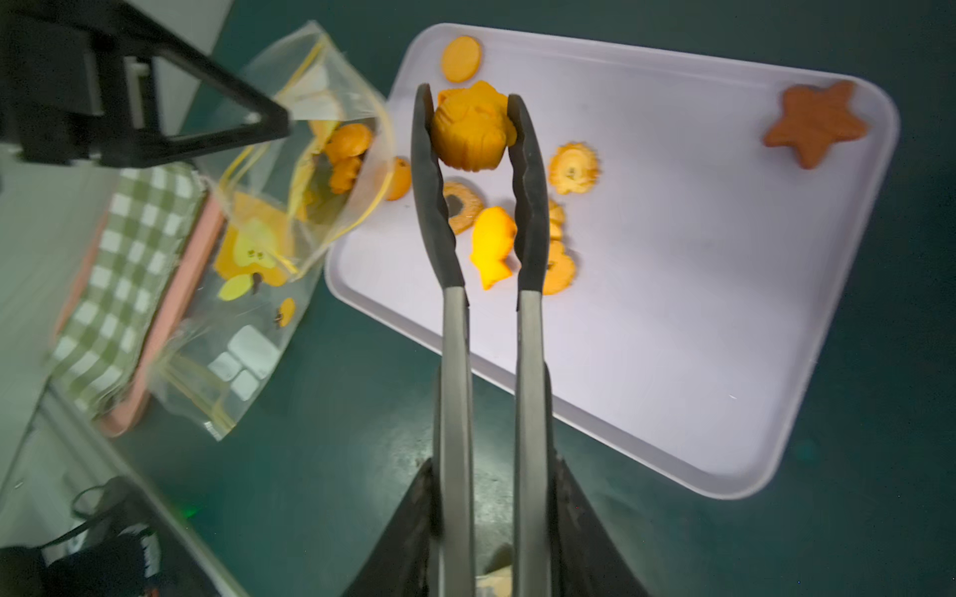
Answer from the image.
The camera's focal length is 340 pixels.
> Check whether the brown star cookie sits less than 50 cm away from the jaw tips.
yes
